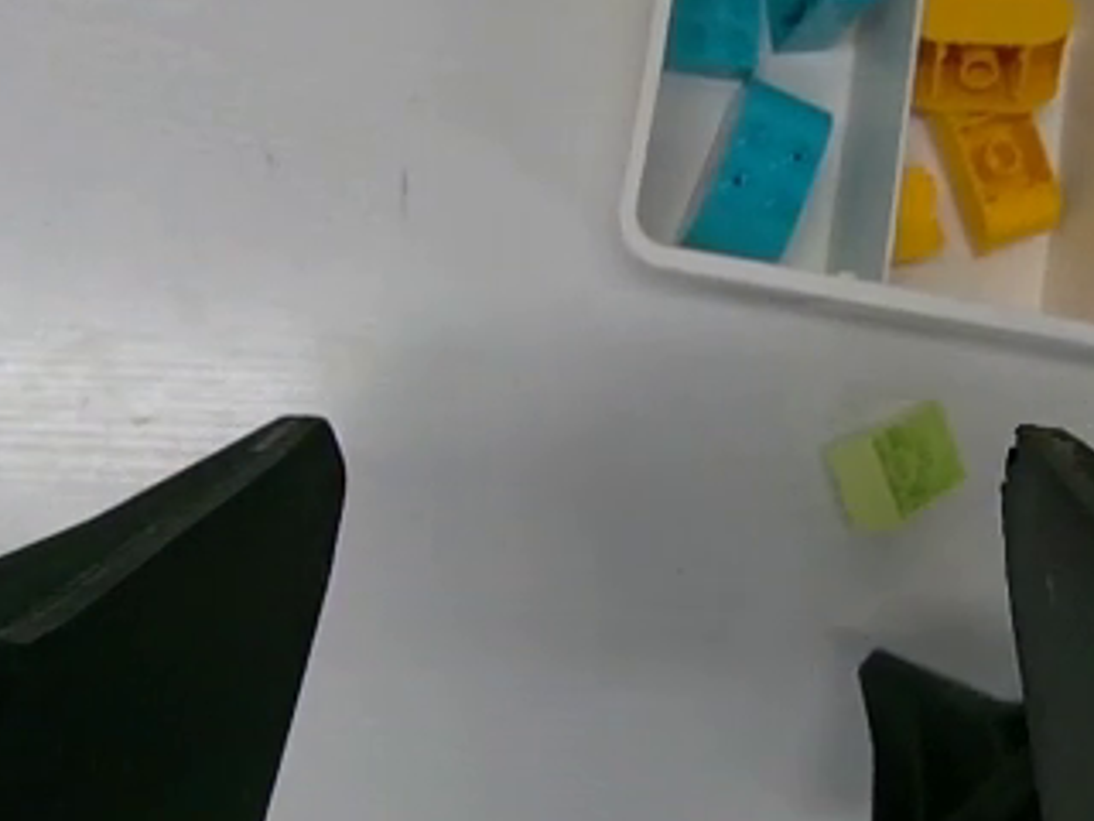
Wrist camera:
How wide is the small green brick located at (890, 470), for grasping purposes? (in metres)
My estimate is 0.032 metres.

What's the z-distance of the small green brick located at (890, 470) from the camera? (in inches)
18.3 inches.

